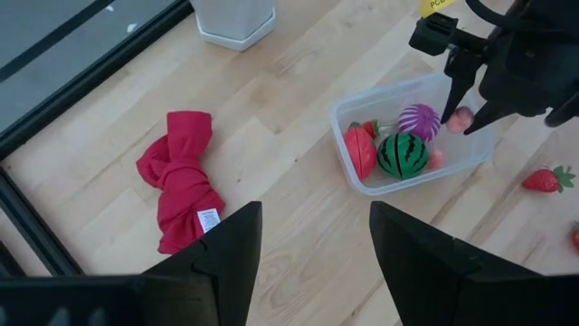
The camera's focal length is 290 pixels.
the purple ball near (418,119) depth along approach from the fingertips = 0.286 m
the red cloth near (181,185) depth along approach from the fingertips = 0.227 m
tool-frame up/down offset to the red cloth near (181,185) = down: 0.087 m
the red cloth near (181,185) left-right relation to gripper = left
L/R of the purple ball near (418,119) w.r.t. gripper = right
